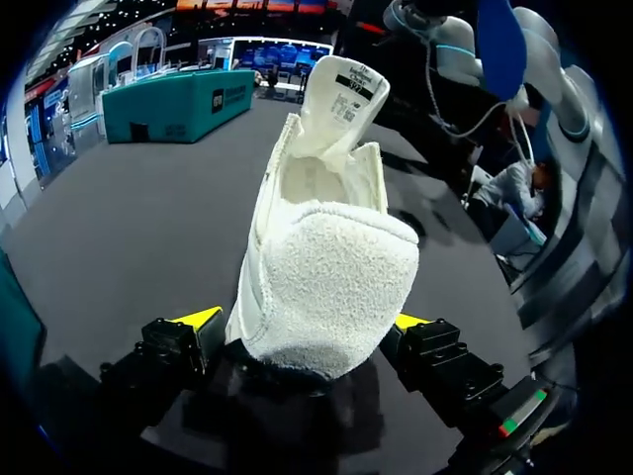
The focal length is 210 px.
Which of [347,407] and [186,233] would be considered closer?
[347,407]

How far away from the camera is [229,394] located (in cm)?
10.1

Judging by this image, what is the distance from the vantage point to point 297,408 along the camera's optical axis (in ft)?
0.341

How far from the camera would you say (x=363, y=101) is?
14.0cm

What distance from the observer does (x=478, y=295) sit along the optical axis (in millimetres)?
208

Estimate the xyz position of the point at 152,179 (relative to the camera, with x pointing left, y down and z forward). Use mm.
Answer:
(228, -83, 234)

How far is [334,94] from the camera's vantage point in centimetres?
14.3

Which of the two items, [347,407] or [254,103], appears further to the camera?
[254,103]

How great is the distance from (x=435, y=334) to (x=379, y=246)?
0.044 m

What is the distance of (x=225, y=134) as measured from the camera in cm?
38.8

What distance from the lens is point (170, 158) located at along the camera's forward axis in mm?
281

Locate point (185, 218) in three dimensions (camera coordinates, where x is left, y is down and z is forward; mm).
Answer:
(135, -20, 199)

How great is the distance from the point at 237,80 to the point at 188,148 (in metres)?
0.264

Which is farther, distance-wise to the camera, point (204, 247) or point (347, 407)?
point (204, 247)

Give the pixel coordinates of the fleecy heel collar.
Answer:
(372, 178)

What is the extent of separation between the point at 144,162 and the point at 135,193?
0.324ft

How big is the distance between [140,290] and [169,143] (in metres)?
0.331

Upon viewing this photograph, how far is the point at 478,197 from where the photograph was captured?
1153 millimetres
